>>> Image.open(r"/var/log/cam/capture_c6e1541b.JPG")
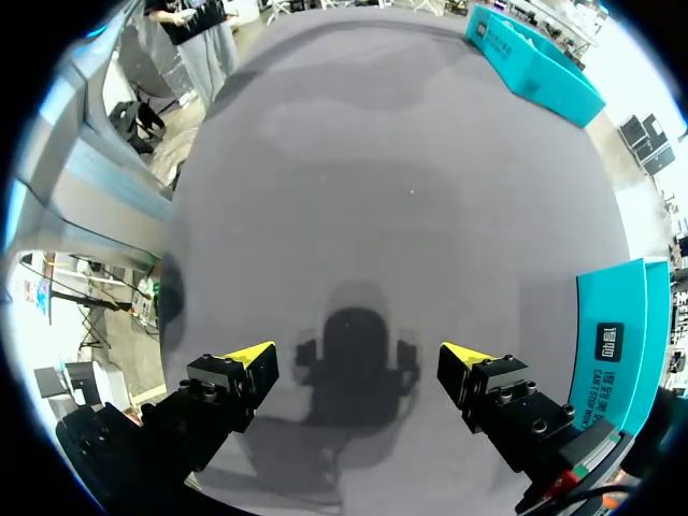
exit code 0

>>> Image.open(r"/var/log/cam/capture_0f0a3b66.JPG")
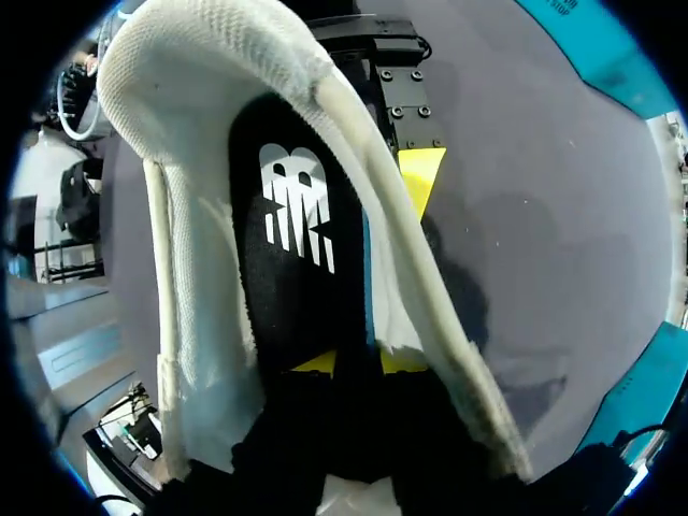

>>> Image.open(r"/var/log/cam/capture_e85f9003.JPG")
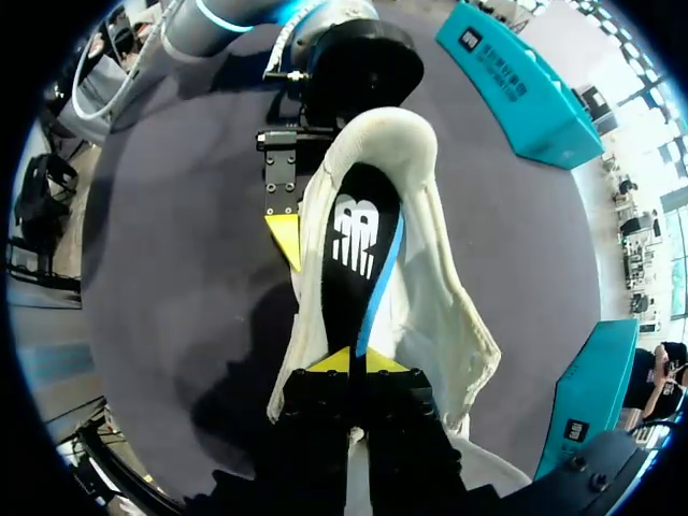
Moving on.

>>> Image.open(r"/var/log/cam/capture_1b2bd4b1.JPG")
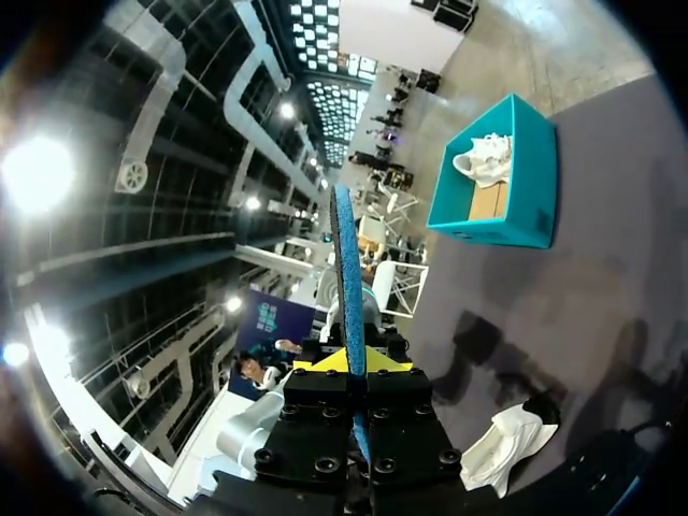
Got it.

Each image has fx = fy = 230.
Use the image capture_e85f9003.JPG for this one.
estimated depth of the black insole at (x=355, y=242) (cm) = 15.1
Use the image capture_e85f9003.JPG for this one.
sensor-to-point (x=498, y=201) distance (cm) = 24.2
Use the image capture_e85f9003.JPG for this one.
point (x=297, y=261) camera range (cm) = 13.1
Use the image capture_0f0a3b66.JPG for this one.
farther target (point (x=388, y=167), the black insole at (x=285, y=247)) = black insole at (x=285, y=247)
